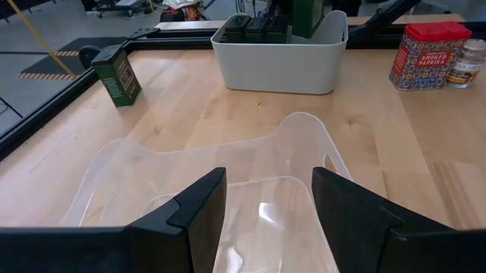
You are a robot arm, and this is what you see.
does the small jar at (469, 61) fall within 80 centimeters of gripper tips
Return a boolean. True
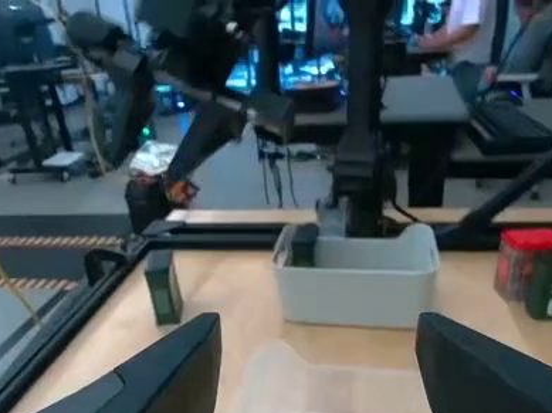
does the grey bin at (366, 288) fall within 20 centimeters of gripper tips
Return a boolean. False
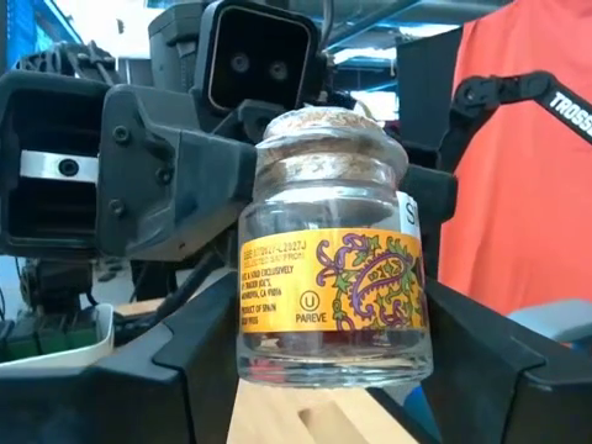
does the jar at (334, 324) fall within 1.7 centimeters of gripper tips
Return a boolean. False
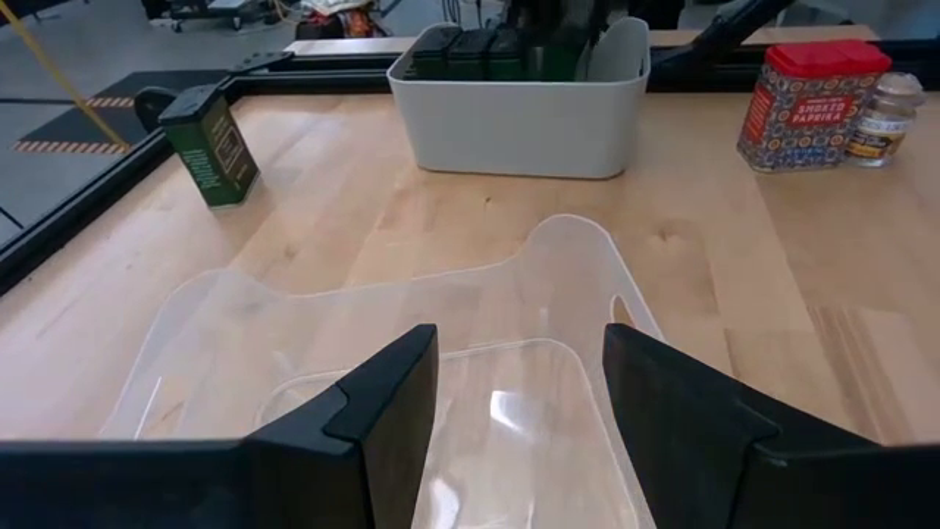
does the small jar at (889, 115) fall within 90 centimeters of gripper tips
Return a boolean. True
